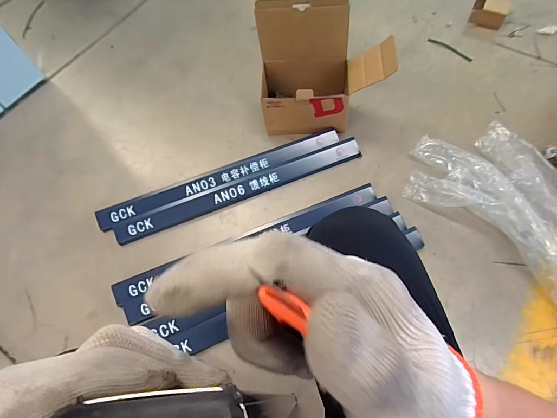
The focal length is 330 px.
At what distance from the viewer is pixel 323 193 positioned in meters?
1.061

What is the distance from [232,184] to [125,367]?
98.7 cm

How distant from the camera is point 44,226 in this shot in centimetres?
108.5

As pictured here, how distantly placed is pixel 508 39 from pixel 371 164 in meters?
0.890

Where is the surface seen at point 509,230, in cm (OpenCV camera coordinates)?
(68.5, 6.3, 93.0)

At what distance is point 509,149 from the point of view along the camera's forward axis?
1.058 metres

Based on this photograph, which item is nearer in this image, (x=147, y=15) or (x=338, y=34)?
(x=338, y=34)

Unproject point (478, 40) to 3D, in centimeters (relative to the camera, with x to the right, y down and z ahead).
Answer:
(84.8, -70.7, 139.1)

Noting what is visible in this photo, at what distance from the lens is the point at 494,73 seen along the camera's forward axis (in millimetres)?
1286

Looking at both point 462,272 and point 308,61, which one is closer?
point 462,272

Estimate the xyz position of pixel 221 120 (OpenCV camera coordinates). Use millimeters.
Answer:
(-202, -321, 1258)

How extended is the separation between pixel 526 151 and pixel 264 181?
83.1 centimetres

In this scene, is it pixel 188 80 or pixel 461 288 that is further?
pixel 188 80

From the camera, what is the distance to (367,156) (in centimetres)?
114.8

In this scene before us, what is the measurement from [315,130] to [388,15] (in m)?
0.683

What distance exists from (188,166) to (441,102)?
37.30 inches

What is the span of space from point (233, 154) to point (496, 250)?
35.36 inches

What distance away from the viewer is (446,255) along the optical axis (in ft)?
3.080

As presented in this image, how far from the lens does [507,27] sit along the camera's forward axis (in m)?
1.401

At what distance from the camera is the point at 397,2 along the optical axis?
1408 millimetres

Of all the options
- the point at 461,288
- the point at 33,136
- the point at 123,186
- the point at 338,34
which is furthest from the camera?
the point at 33,136

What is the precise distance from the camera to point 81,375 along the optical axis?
0.106 meters

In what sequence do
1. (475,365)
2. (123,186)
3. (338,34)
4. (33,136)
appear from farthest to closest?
(33,136), (123,186), (338,34), (475,365)
